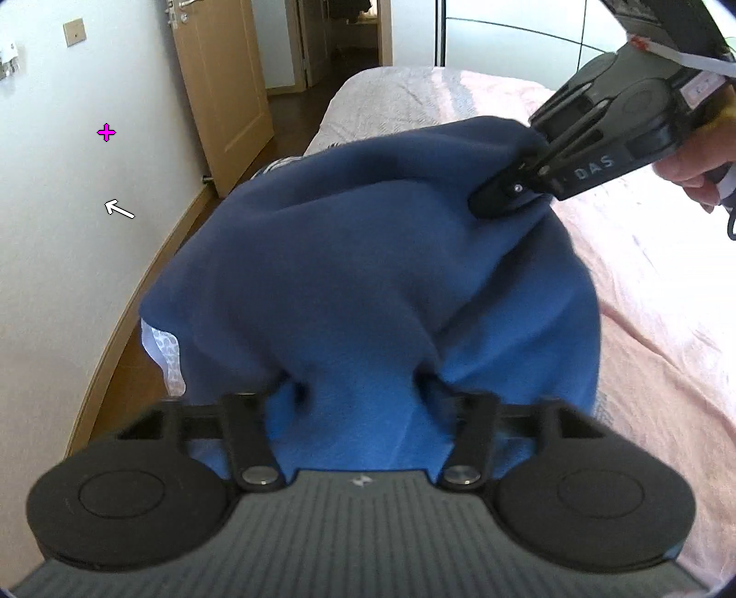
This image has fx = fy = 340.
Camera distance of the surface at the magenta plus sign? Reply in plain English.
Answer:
The camera is 30.5 inches from the surface at the magenta plus sign.
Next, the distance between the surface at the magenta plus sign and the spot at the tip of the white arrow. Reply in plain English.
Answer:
~9.7 inches
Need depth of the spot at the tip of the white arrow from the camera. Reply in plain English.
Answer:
It's 33.4 inches away.
